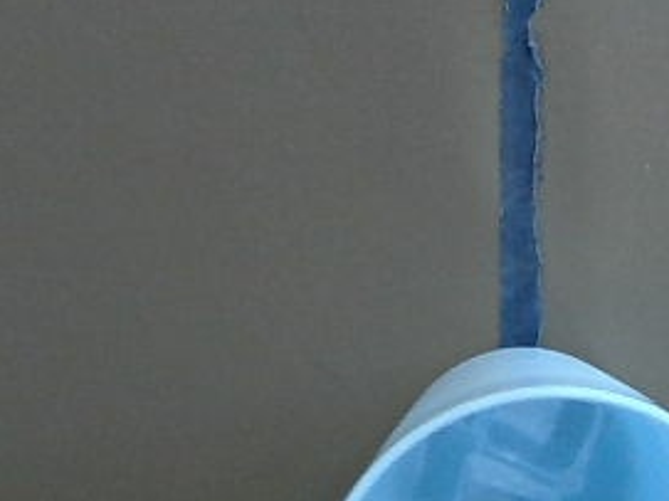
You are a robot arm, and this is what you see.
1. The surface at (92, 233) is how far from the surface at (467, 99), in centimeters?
8.9 cm
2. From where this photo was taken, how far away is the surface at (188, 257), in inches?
10.4 in
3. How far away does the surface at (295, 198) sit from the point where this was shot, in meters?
0.259 m
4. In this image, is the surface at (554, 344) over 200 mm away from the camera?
yes
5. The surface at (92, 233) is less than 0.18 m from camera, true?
no
